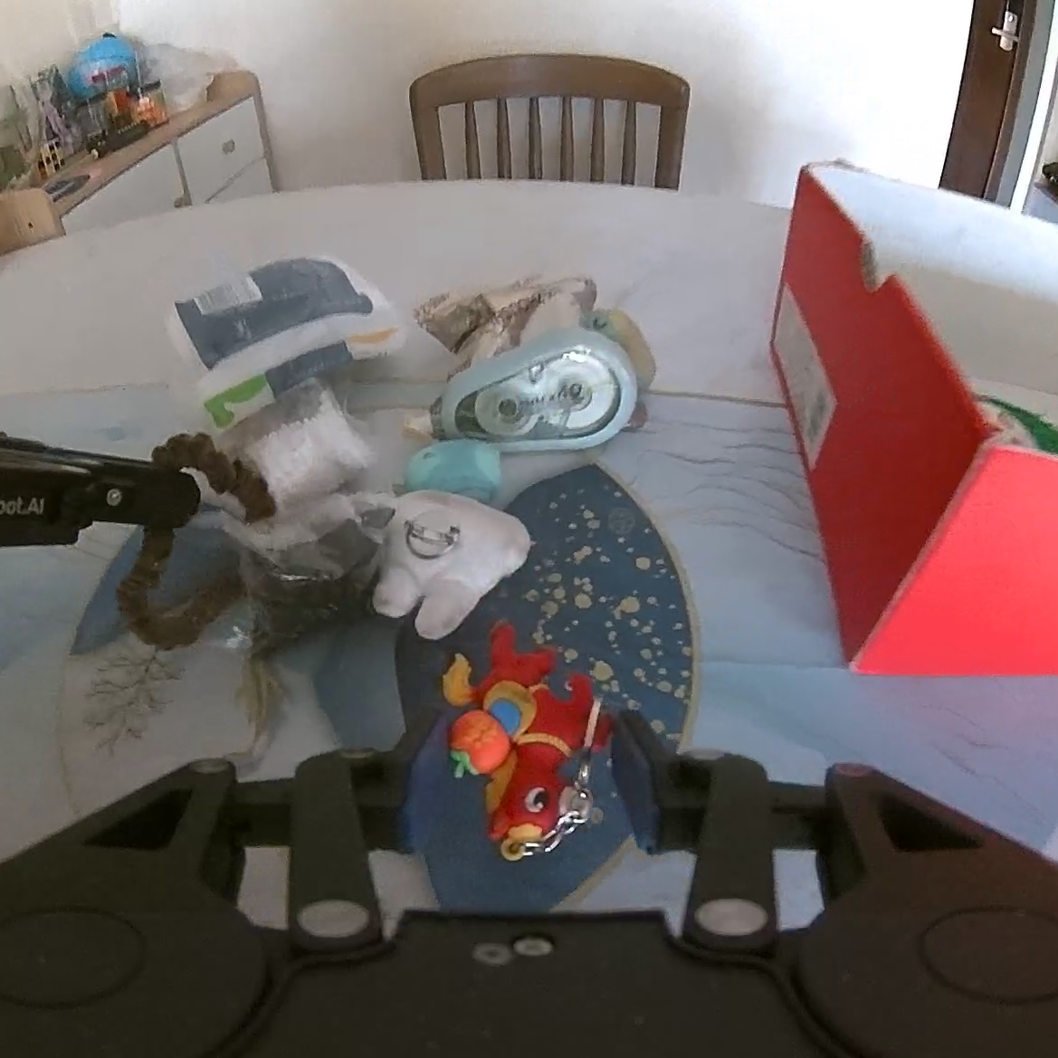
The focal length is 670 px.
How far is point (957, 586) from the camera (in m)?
0.172
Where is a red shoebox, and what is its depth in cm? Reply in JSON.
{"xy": [974, 548], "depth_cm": 15.9}
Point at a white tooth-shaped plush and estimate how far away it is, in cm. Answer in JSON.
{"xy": [446, 548], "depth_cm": 22.5}
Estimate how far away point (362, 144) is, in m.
1.054
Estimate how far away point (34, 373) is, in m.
0.372
